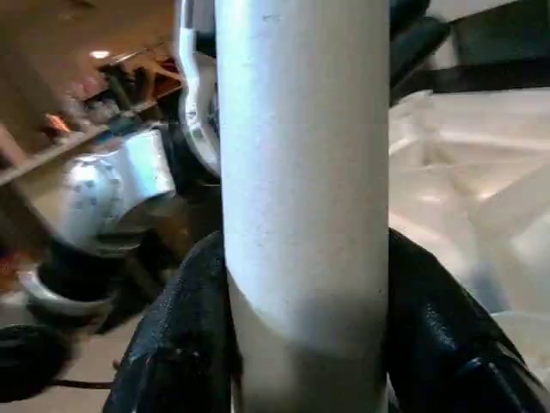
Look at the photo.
What's the distance to the leg at (x=301, y=172) from the camera position? Roughly is fine. Answer in a sentence.
The camera sees the leg at (x=301, y=172) at a depth of 0.07 m.
Is the spot at pixel (x=335, y=232) less than 0.052 m out from the lens? Return a boolean.
false
I want to know how far the spot at pixel (x=305, y=126) is from the spot at pixel (x=335, y=232). Roughly is fine. Answer in a sentence.
The real-world distance between the spot at pixel (x=305, y=126) and the spot at pixel (x=335, y=232) is approximately 0.02 m.
Looking at this photo, what's the depth of the spot at pixel (x=317, y=58)? Roughly is fine. Answer in a sentence.
The z-distance from the camera to the spot at pixel (x=317, y=58) is 0.07 m.
how far between the spot at pixel (x=253, y=19) and the leg at (x=301, y=172)
Roughly is fine. Reply in plain English.
Straight-line distance, the spot at pixel (x=253, y=19) to the leg at (x=301, y=172): 0.03 m.
Taking depth into account, what's the distance between the spot at pixel (x=291, y=259) and the spot at pixel (x=300, y=149)? Roughly is fine. Answer in a sentence.
The straight-line distance between the spot at pixel (x=291, y=259) and the spot at pixel (x=300, y=149) is 0.02 m.
Give me the range from the camera to the spot at pixel (x=284, y=313). Roughly is fine. Answer in a sentence.
The camera is separated from the spot at pixel (x=284, y=313) by 0.07 m.
